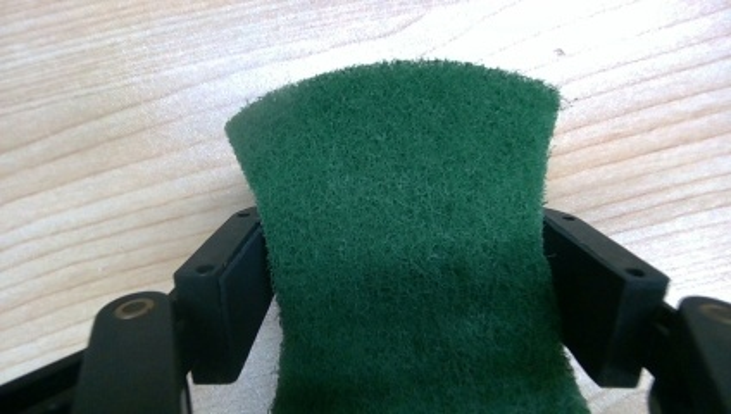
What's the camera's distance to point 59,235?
The distance between the lens and point 59,235 is 110 millimetres.
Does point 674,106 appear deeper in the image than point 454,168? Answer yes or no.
yes
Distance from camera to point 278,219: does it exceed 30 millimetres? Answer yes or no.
yes
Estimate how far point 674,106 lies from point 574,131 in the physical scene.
Straight-line distance, point 574,131 to point 674,106: 30 millimetres.
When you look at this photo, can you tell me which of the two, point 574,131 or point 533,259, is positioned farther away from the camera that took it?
In terms of distance to the camera, between point 574,131 and point 533,259 the larger belongs to point 574,131.
